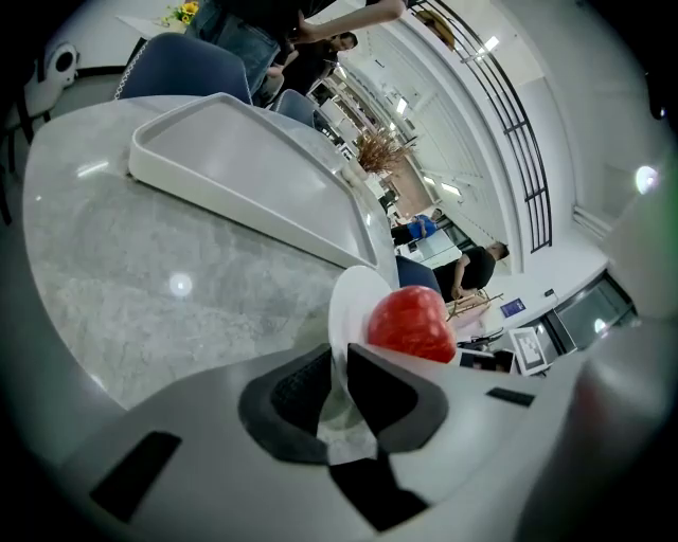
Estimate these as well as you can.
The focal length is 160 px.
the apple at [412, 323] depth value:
12 cm
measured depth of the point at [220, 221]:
13 cm
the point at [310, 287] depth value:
19 cm
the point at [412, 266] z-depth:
88 cm
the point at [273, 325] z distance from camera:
13 cm
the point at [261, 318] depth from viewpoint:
13 cm
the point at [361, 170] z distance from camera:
54 cm
